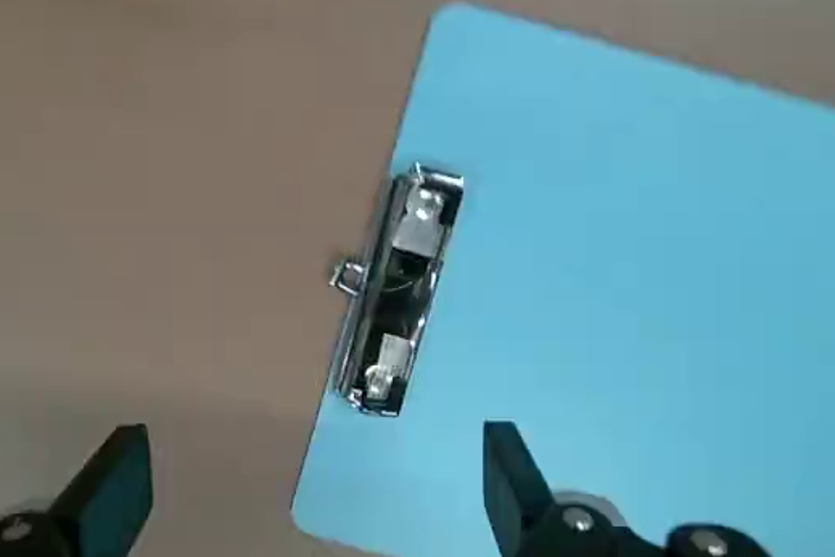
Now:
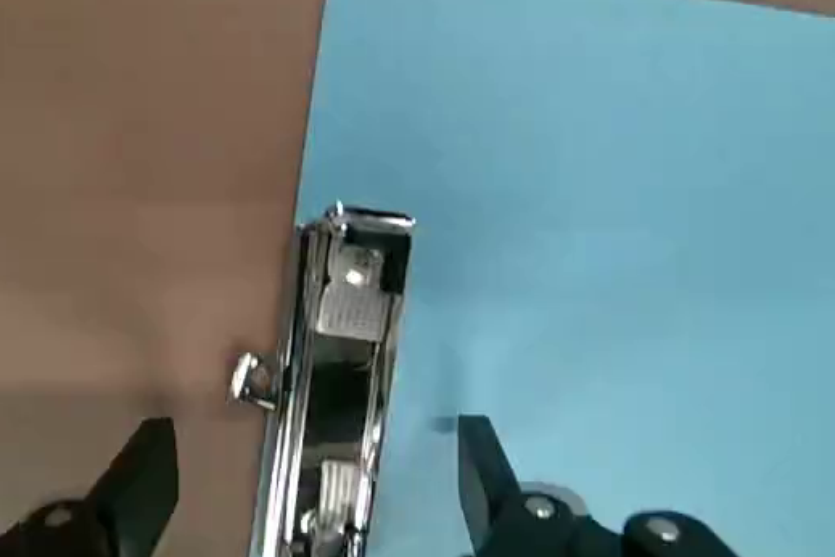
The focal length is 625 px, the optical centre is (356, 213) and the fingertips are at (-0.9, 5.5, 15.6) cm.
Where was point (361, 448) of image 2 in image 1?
[410, 327]
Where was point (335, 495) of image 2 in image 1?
[389, 358]
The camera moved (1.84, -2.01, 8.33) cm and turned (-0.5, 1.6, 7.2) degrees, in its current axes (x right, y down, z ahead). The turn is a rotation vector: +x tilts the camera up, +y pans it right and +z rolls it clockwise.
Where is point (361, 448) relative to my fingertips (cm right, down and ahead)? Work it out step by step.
In image 1: (410, 327)
Lens distortion: small
With the camera's turn undone = (410, 327) rotated by (0.5, -1.6, -7.2) degrees = (406, 315)
Parallax in y = 315 - 448 = -133 px
Pixels from centre = 315 - 213 = 102 px
Depth = (focal length * move down - pixels from centre * move ahead) / parallax = (625 * (-2.01) - 102 * 8.33) / (-133) = (-1256.25 - 849.66) / (-133) = -2105.91 / (-133) = 15.8 cm
Right of the camera = (x - centre x) * depth / focal length = (361 - 356) * 15.8 / 625 = 0.1 cm
Down from the camera = (y - centre y) * depth / focal length = (448 - 213) * 15.8 / 625 = 5.9 cm
From the fingertips = (right, down, depth) - fingertips = (0.1, 5.9, 15.8) - (-0.9, 5.5, 15.6) = (1.0, 0.4, 0.2) cm
Between the fingers? yes
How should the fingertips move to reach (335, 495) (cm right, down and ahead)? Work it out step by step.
In image 1: (389, 358)
Lens distortion: small
With the camera's turn undone = (389, 358) rotated by (0.5, -1.6, -7.2) degrees = (389, 348)
Parallax in y = 348 - 495 = -147 px
Pixels from centre = 348 - 213 = 135 px
Depth = (focal length * move down - pixels from centre * move ahead) / parallax = (625 * (-2.01) - 135 * 8.33) / (-147) = (-1256.25 - 1124.55) / (-147) = -2380.8 / (-147) = 16.2 cm
Right of the camera = (x - centre x) * depth / focal length = (335 - 356) * 16.2 / 625 = -0.5 cm
Down from the camera = (y - centre y) * depth / focal length = (495 - 213) * 16.2 / 625 = 7.3 cm
From the fingertips = (right, down, depth) - fingertips = (-0.5, 7.3, 16.2) - (-0.9, 5.5, 15.6) = (0.4, 1.8, 0.6) cm
Between the fingers? no
